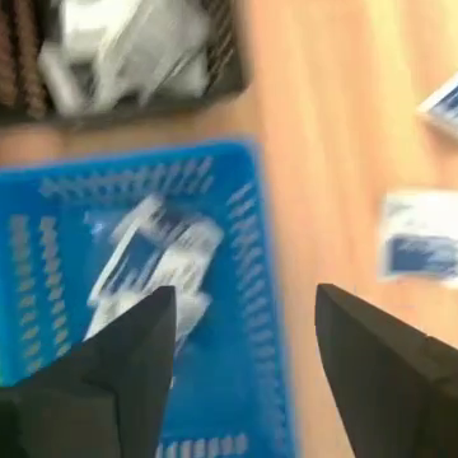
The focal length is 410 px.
> For the part of the black tray at [8, 113] to be kept by the crop, which half of the frame should be trimmed off, right or left?
right
> From the viewpoint of someone looking out from the camera, is the white printed packet at [426, 228] on their right or left?
right
